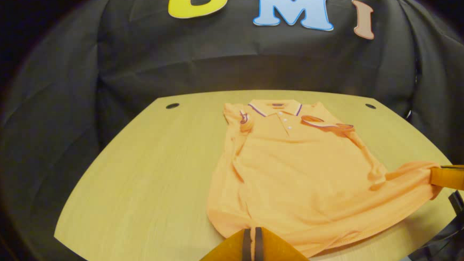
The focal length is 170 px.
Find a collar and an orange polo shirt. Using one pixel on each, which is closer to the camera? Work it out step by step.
Collar: pixel (266, 106), depth ≈ 55.0 cm
Orange polo shirt: pixel (302, 184), depth ≈ 28.4 cm
Comparison: 28.4 < 55.0
Closer to the camera: orange polo shirt
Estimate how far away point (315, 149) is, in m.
0.358
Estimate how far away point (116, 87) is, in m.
0.665
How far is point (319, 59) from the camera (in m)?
0.620
